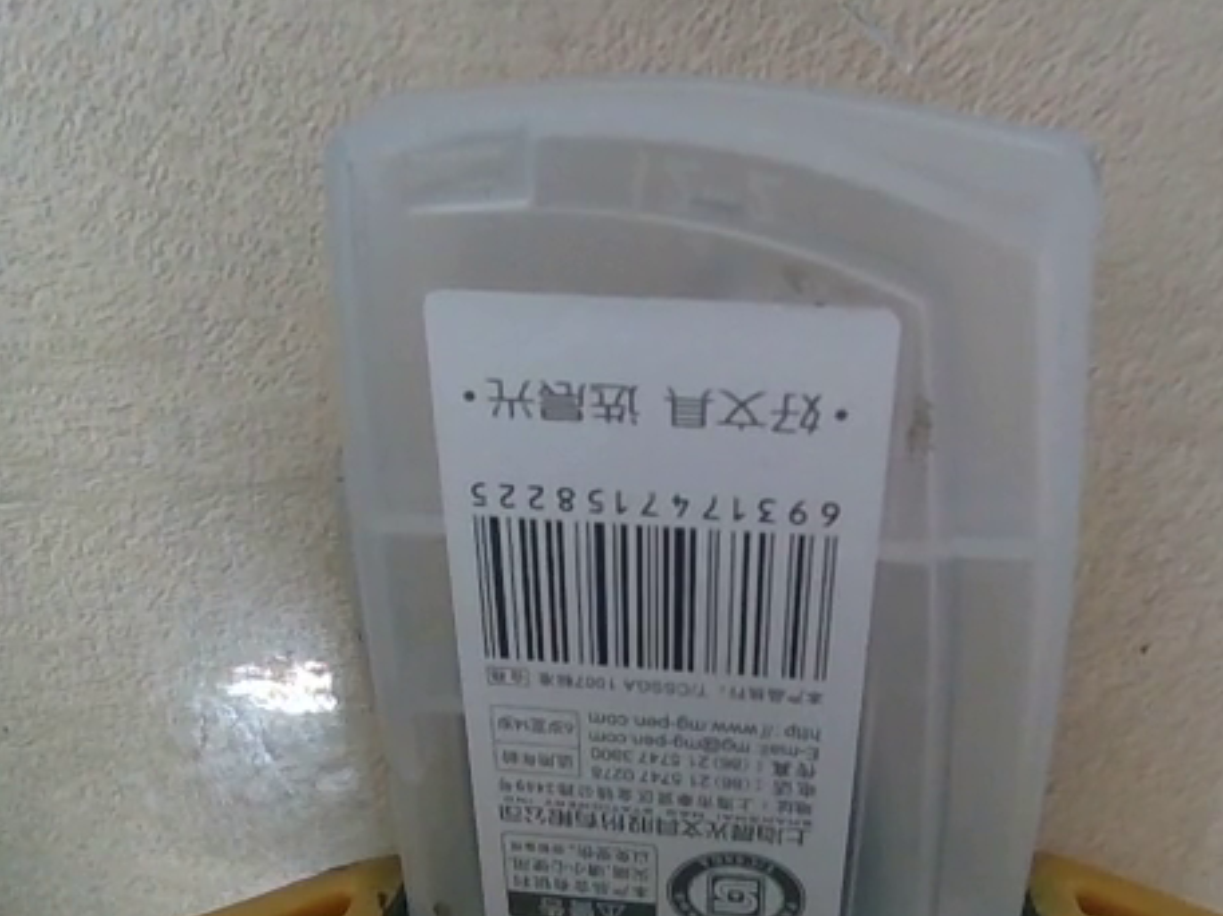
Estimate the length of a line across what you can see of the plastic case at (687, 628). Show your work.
Actual size: about 4.6 cm
Endpoints: (365, 628), (1063, 628)
Size in pixels = 1063 - 365 = 698 px
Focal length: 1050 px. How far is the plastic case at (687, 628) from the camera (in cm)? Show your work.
Depth = focal length * actual size / size in pixels = 1050 * 4.6 / 698 = 6.9 cm
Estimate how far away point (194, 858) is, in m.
0.089
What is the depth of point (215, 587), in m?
0.076
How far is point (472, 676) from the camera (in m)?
0.070
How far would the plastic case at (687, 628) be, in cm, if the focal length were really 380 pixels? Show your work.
Depth = focal length * actual size / size in pixels = 380 * 4.6 / 698 = 2.5 cm
